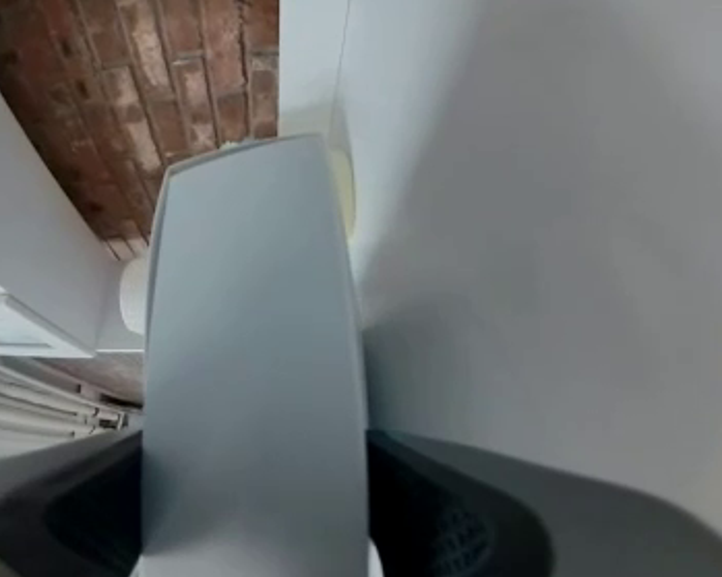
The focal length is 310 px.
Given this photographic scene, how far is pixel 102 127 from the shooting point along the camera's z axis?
0.384 metres

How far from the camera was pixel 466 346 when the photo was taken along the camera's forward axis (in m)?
0.205

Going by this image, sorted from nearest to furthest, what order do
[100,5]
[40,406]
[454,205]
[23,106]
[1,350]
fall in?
1. [454,205]
2. [100,5]
3. [23,106]
4. [1,350]
5. [40,406]

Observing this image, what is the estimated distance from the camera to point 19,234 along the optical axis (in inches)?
11.36

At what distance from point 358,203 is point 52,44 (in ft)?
1.681

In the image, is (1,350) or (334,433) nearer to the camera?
(334,433)

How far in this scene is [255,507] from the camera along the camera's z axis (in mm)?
65

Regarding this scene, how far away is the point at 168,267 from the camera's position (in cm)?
7.5

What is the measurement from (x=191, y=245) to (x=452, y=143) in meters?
0.176

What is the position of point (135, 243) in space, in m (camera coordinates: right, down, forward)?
(-0.582, -0.122, 0.673)

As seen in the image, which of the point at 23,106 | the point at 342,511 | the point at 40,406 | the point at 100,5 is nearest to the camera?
the point at 342,511

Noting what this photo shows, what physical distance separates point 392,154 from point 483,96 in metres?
0.120

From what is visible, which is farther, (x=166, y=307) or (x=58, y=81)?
(x=58, y=81)

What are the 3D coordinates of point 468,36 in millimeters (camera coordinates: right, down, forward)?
(70, -140, 155)

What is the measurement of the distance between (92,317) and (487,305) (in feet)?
2.390

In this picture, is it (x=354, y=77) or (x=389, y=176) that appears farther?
(x=354, y=77)

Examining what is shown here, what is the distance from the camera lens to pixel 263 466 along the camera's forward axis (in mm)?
68

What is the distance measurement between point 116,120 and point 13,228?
0.258m

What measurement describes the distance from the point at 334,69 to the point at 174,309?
417mm

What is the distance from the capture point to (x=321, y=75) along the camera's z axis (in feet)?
1.223

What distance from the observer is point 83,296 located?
0.482 m

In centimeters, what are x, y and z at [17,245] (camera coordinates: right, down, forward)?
(-50.4, -6.5, 28.5)

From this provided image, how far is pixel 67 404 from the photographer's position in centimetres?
165.9
